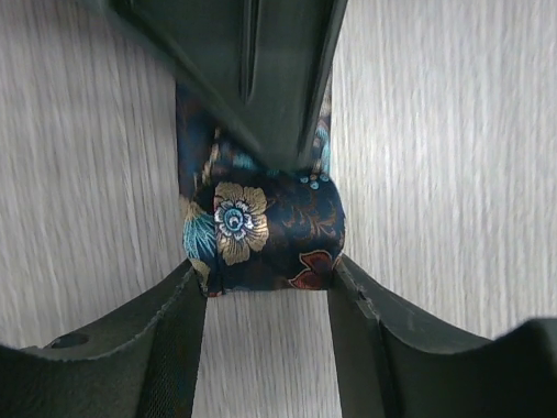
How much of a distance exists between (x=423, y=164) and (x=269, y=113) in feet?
0.245

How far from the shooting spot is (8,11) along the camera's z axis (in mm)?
162

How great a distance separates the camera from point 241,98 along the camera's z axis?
0.130 m

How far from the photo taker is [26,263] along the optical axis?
17.4 cm

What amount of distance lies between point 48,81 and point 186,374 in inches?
4.95

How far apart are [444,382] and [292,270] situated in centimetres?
8.0

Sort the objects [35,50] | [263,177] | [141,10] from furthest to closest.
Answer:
1. [35,50]
2. [263,177]
3. [141,10]

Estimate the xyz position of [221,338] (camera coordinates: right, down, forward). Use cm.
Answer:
(-2.4, 5.4, 17.9)

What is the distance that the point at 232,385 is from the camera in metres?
0.182

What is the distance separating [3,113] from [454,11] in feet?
0.591

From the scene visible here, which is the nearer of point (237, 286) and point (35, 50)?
point (237, 286)

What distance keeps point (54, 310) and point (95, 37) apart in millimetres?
110

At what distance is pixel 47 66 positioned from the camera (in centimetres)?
16.5

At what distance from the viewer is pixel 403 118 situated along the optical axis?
0.561ft

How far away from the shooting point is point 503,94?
171 mm

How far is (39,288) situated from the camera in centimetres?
17.5

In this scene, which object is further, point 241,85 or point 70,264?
point 70,264

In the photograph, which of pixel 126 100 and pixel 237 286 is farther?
pixel 126 100

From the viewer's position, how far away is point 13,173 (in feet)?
0.556

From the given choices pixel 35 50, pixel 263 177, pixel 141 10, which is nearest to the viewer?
pixel 141 10

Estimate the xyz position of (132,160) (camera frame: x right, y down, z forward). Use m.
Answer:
(-0.057, -0.019, 0.170)

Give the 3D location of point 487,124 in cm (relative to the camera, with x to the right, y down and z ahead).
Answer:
(8.4, -3.4, 17.2)

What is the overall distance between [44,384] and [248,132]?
0.102m
